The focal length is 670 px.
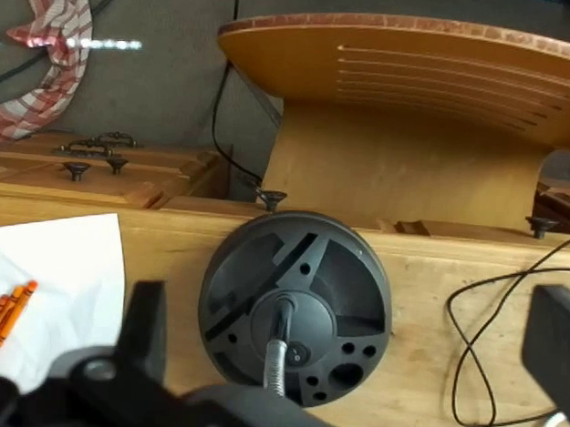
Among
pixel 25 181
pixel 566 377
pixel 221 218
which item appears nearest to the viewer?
pixel 566 377

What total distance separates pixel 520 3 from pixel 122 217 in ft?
3.188

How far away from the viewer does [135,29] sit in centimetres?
134.0

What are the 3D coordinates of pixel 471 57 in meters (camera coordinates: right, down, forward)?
(0.149, -0.126, 0.567)

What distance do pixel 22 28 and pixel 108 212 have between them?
35.47 inches

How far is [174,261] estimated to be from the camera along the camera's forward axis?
0.619 m

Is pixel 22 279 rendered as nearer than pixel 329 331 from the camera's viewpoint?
No

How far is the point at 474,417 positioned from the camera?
63.4cm

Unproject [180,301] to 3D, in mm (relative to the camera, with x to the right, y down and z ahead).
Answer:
(-100, 84, 625)

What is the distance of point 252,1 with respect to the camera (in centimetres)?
131.6

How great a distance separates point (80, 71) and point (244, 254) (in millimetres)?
933

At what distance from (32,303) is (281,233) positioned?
26.9cm

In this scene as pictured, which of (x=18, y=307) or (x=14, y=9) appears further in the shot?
(x=14, y=9)

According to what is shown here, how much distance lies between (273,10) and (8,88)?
1.907ft

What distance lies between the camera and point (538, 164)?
937 mm

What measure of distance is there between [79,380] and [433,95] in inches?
26.28

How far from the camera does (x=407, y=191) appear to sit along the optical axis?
0.961 meters

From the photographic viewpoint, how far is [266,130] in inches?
53.22

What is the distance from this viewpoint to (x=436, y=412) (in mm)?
637

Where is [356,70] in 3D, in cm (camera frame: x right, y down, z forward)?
(6.7, -13.8, 66.1)

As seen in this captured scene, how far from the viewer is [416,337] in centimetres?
62.4

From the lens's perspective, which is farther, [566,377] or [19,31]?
[19,31]

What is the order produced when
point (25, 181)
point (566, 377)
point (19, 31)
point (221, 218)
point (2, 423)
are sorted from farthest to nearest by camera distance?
point (19, 31), point (25, 181), point (221, 218), point (566, 377), point (2, 423)
